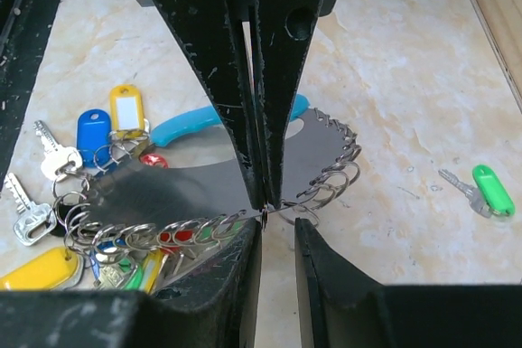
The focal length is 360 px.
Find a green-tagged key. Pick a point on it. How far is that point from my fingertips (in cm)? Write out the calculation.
Where the fingertips would meet: at (280, 227), depth ≈ 14.9 cm
Green-tagged key: at (497, 196), depth ≈ 28.5 cm
Ahead = object depth − fingertip depth = 28.5 − 14.9 = 13.6 cm
Right of the fingertips ≈ 17.3 cm
Down from the fingertips ≈ -0.6 cm
Straight-line distance = √(ahead² + right² + down²) = √(13.6² + 17.3² + (-0.6)²) = 22.0 cm
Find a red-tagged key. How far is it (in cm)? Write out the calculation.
Position in the image: (149, 158)
Opposite edges: (140, 157), (166, 161)
Size in the image = √((166 − 140)² + (161 − 157)²) = 26 px
True size ≈ 1.8 cm
Distance from the camera = focal length × true size / size in the image = 360 × 1.8 / 26 = 24.9 cm
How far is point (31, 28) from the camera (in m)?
0.30
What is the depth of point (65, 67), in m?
0.28
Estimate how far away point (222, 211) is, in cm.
20.7
